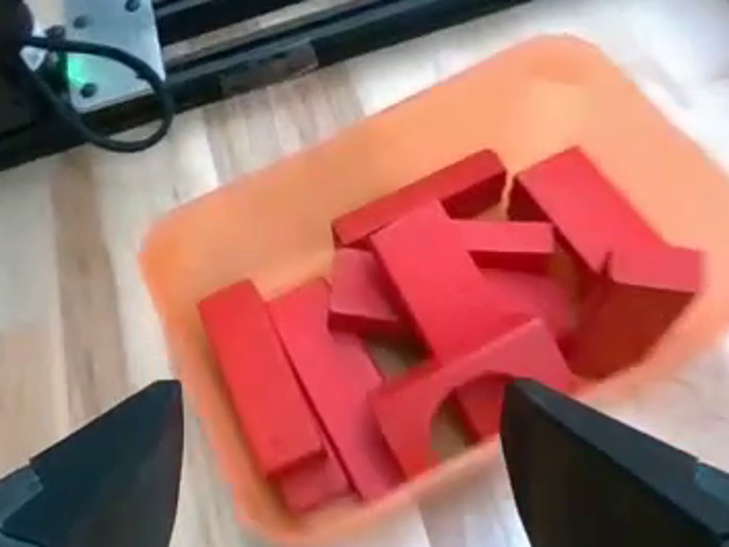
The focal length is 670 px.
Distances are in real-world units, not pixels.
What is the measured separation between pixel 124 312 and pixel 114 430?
0.746 feet

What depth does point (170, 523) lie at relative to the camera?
9.4cm

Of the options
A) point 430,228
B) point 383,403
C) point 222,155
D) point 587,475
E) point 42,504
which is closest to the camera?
point 42,504

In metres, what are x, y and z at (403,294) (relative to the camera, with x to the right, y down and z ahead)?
(0.013, 0.007, 0.238)

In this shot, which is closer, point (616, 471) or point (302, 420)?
point (616, 471)

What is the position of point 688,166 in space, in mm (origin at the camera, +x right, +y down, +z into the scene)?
(127, -42, 286)

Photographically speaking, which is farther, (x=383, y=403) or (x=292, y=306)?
(x=292, y=306)

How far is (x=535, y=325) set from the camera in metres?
0.227

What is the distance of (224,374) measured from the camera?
24.4 centimetres

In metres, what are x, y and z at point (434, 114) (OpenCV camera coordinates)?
(0.026, -0.063, 0.272)

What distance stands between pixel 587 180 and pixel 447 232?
60mm

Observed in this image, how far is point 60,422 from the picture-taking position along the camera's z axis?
0.887 ft

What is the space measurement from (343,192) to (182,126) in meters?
0.121

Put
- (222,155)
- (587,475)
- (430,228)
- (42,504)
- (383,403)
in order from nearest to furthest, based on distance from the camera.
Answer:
(42,504), (587,475), (383,403), (430,228), (222,155)

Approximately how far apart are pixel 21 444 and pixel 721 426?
0.896ft

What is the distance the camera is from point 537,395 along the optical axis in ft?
0.325

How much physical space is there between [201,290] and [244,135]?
110 mm

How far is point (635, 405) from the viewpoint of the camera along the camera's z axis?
0.850ft

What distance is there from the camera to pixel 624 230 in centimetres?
25.5

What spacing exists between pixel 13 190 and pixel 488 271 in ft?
0.815

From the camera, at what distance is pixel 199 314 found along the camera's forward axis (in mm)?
255

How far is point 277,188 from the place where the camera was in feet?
0.863

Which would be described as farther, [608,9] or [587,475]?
[608,9]
